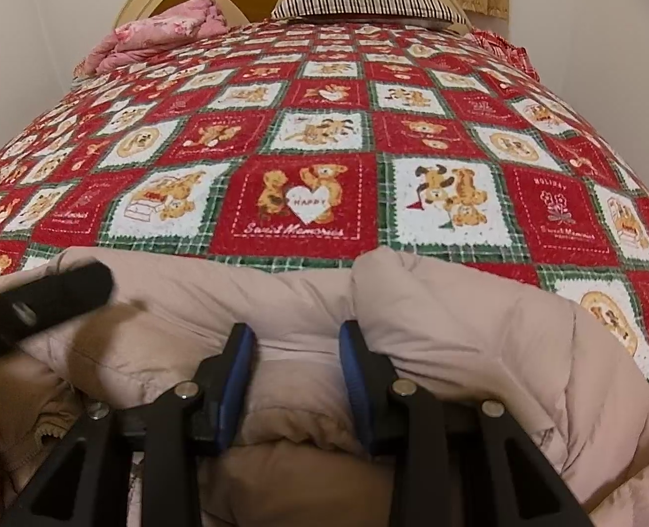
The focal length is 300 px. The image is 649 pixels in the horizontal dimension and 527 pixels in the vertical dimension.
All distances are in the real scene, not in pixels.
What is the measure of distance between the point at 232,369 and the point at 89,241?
0.156 m

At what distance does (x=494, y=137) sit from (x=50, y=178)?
46.5cm

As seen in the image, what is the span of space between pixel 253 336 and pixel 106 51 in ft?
4.105

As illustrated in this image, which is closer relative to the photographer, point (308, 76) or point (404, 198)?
point (404, 198)

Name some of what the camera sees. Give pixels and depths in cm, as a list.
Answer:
- striped pillow [365, 3]: 66.5 cm
- pink folded blanket [162, 33]: 66.1 cm

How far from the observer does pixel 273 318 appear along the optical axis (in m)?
0.108

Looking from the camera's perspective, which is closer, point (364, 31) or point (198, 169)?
point (198, 169)

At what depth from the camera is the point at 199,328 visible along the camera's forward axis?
0.107 meters

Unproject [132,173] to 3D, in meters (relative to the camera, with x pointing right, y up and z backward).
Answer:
(-0.156, 0.074, -0.203)

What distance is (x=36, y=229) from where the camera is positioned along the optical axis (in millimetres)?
169

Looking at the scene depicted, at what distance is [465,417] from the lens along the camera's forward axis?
6.5 centimetres

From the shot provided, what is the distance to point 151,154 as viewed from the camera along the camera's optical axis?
22.1 centimetres

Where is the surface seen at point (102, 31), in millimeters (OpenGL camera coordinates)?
(-1127, 1239, -895)

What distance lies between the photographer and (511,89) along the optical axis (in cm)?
32.4

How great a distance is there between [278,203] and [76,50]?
198.2 cm

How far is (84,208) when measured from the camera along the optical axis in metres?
0.178

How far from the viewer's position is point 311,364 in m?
0.104
